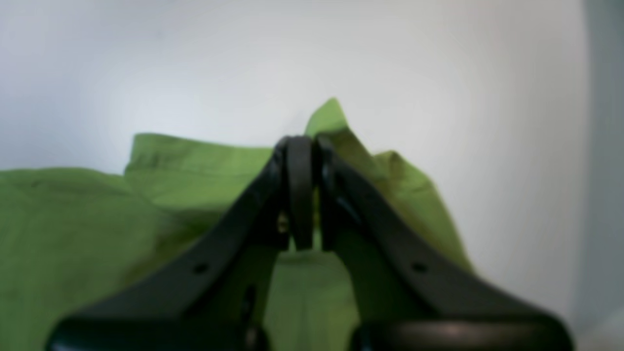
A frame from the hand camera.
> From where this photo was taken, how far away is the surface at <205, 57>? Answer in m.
0.176 meters
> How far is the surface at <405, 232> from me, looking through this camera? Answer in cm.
6.8 centimeters
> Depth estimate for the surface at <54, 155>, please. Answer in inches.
6.6 inches
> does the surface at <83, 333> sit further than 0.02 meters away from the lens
yep
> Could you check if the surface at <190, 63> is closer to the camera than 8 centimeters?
nope
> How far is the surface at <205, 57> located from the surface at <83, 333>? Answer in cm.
17.5 centimeters
